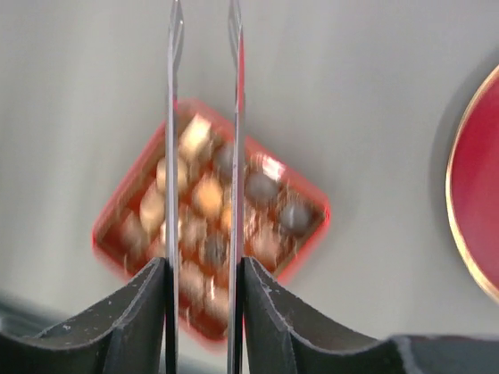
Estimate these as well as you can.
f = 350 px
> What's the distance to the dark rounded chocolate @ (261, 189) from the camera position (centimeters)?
35.3 centimeters
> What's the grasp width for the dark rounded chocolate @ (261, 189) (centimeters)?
3.2 centimeters
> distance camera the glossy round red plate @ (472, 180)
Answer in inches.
13.3 inches
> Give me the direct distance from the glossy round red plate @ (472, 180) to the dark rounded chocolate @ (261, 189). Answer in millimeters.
205 millimeters
